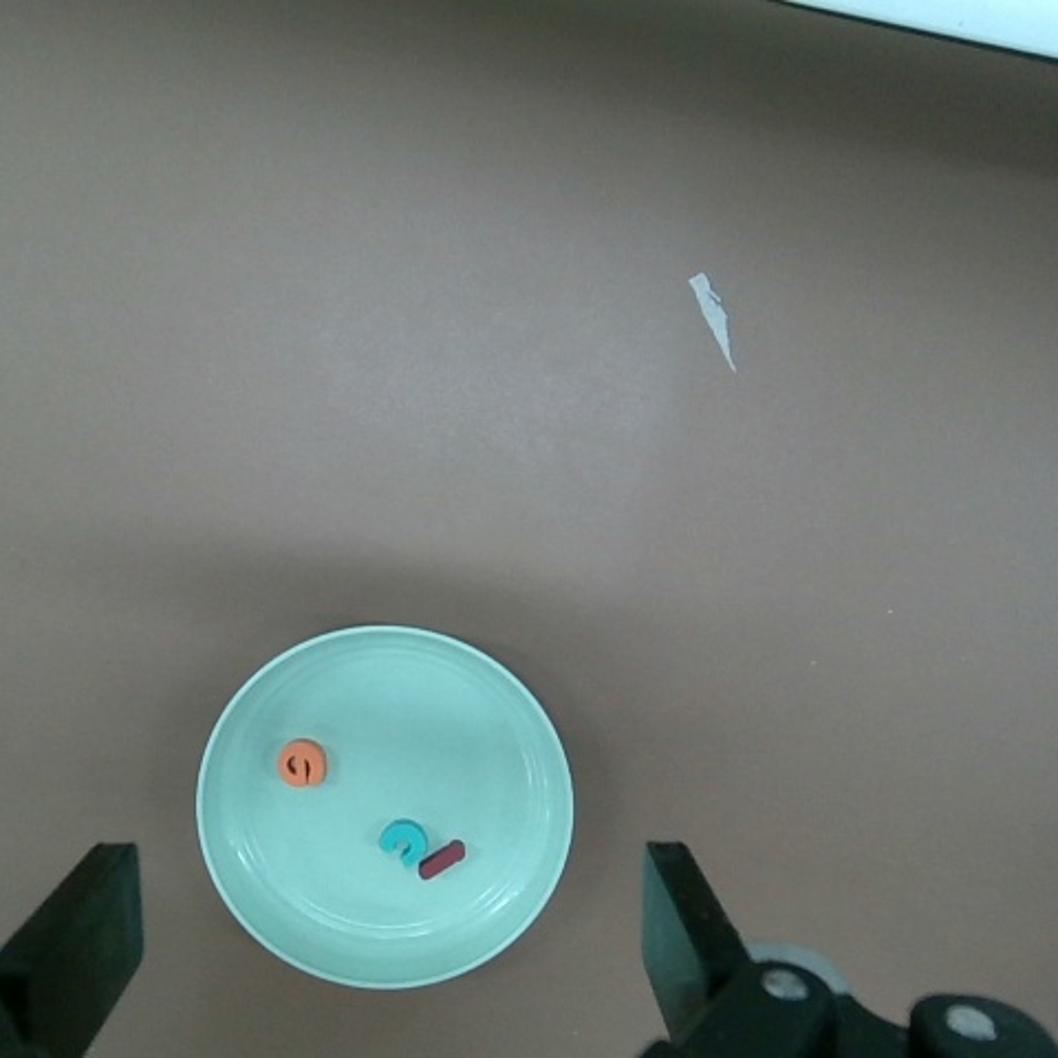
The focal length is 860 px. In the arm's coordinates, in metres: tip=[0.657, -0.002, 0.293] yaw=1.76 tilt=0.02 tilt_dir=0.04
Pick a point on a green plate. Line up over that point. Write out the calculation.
Green plate: at (437, 739)
Where the gripper would land: (431, 591)
Gap right in the image ≈ 0.002 m
Gap up in the image ≈ -0.081 m
Image right, in the arm's axes = (cos(yaw), sin(yaw)) = (cos(1.76), sin(1.76)) = (-0.188, 0.982)
Image up, in the arm's axes = (-sin(yaw), cos(yaw)) = (-0.982, -0.188)
Move = gap right * image right + gap up * image up = 0.002 * (-0.188, 0.982) + (-0.081) * (-0.982, -0.188) = (0.079, 0.017) m
Goal = tip + move = (0.657, -0.002) + (0.079, 0.017) = (0.736, 0.015) m
Distance to move = sqrt(0.079^2 + 0.017^2) = 0.081 m
Lined up already (within 0.02 m)? 0.081 >= 0.02, so no
